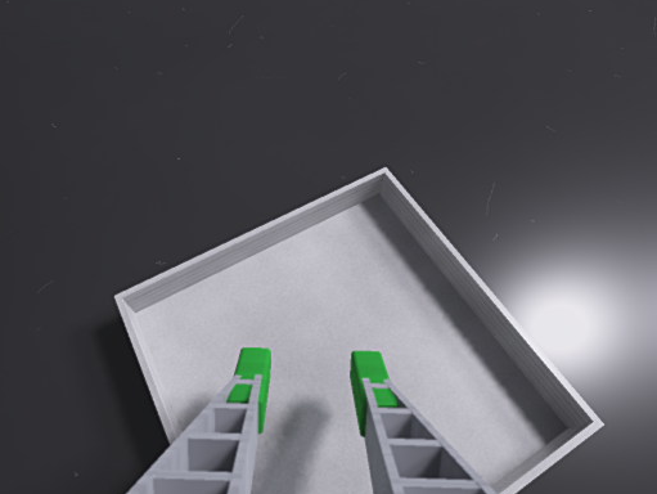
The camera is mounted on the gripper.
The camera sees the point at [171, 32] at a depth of 10 in.
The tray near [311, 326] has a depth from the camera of 7 in.
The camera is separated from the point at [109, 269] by 7 in.
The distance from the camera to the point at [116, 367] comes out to 6 in.
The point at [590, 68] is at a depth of 10 in.
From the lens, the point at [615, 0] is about 11 in away.
